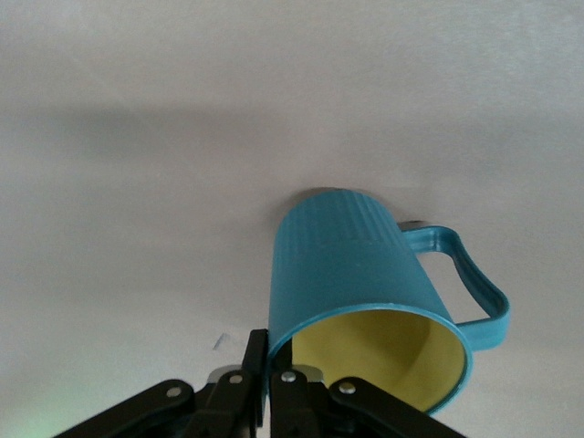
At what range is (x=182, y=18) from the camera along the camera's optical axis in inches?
7.34

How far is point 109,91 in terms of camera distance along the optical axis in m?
0.205

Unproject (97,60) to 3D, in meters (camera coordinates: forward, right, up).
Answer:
(0.199, -0.112, 0.091)

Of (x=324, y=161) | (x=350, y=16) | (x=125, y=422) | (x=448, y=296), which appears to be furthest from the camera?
(x=448, y=296)

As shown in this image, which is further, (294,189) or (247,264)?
(247,264)

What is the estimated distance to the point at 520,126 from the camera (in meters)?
0.189

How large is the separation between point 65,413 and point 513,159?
0.406m

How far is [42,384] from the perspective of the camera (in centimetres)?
30.3

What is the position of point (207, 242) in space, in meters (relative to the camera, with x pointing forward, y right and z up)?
(0.234, -0.057, -0.014)

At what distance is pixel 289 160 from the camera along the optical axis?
0.209m

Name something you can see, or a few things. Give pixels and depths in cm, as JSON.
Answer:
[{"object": "cup", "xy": [365, 292], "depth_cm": 12.8}]

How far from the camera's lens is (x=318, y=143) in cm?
20.4

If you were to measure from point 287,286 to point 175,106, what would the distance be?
127 millimetres

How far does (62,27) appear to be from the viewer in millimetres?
194

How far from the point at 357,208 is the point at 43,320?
26.1 cm

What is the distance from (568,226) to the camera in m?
0.209

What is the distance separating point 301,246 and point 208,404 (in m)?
0.085

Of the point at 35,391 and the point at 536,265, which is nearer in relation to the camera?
the point at 536,265
